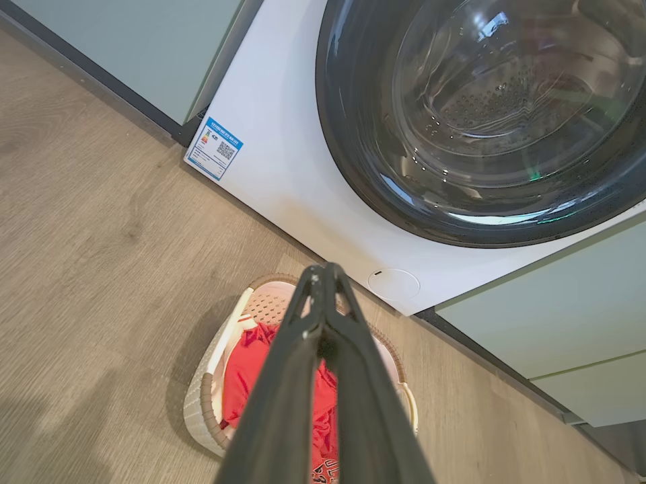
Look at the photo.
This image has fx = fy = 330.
How much farther off is the spot at (361, 158) than the basket at (206, 396)? Use mm. Number only. Answer: 147
Find the depth of the spot at (214, 361). Use mm. Number only. Answer: 353
Please estimate how far the basket at (206, 396) lies from the spot at (641, 191). Use mm. Number only. Answer: 595
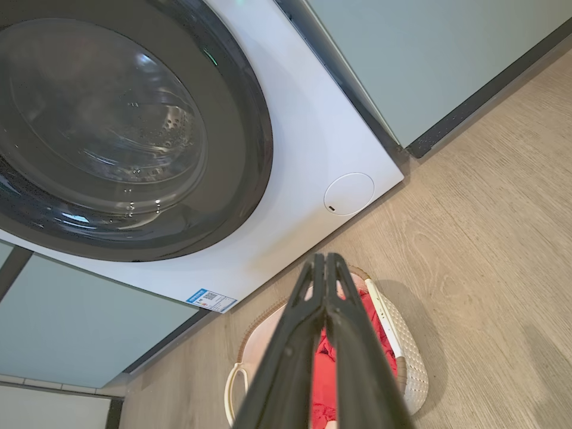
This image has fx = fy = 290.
How much farther off is the spot at (502, 78) than the spot at (103, 67)? Use mm. Number only. Answer: 87
Find the depth of the spot at (128, 317). Use mm. Number only. Answer: 787
Please estimate how far the basket at (410, 351) lies from the spot at (103, 67). Use mm. Number only. Answer: 558
